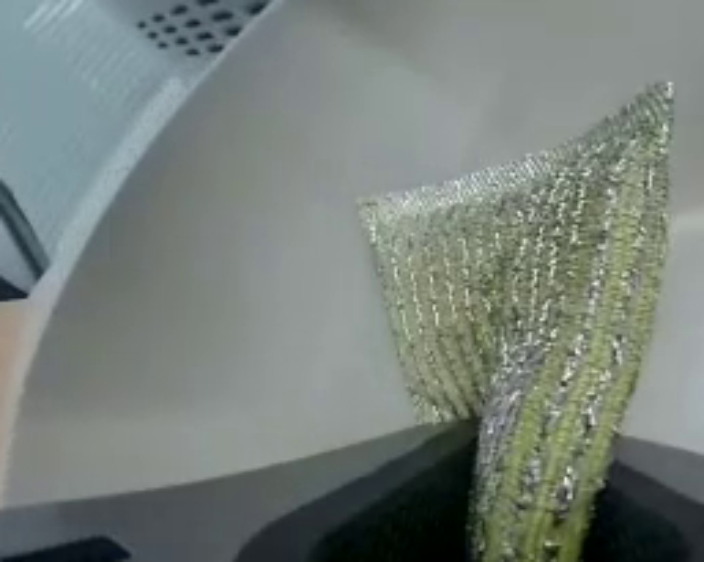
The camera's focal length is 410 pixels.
The distance between the lens and the spot at [672, 31] is 7.2 cm.
The distance between the lens and the spot at [551, 50] is 8.8 cm.
The distance between the lens and the spot at [165, 50] is 26.7 cm.
